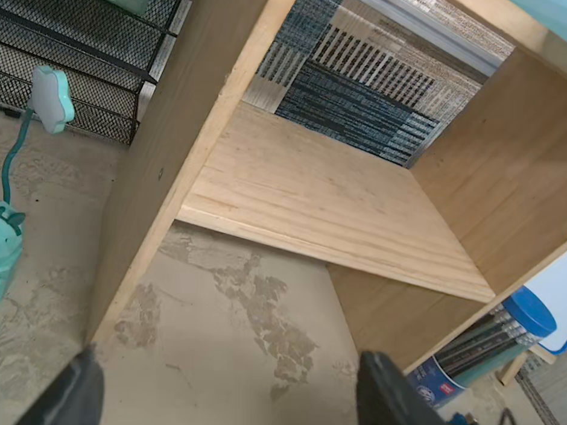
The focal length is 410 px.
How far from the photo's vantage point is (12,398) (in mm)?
349

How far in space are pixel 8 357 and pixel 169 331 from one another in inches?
6.42

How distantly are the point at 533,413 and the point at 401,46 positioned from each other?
0.60 meters

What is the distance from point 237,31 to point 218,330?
36.8cm

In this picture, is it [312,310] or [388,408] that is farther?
[312,310]

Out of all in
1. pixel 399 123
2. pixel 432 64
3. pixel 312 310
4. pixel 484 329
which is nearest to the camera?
pixel 484 329

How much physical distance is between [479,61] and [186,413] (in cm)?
65.6

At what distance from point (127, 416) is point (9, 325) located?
0.454 ft

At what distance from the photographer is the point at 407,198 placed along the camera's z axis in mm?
544

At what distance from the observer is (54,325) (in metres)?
0.41

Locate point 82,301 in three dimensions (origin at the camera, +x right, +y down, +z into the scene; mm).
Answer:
(-221, 89, 437)

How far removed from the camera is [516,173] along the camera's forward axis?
49.6 centimetres

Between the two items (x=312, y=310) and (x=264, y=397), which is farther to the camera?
(x=312, y=310)

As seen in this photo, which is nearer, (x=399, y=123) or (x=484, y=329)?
(x=484, y=329)

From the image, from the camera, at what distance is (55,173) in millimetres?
524

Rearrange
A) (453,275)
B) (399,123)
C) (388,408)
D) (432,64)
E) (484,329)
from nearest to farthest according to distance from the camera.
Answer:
1. (388,408)
2. (453,275)
3. (484,329)
4. (432,64)
5. (399,123)

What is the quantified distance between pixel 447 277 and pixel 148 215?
0.31 meters

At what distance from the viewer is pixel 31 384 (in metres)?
0.36

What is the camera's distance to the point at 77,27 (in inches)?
20.06

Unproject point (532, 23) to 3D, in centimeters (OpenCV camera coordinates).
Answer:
(15.9, -11.6, 26.7)

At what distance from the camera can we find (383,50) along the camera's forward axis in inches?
26.46

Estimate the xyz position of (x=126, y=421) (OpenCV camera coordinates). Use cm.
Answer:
(-14.9, 17.8, 39.4)

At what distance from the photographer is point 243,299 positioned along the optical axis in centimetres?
57.3
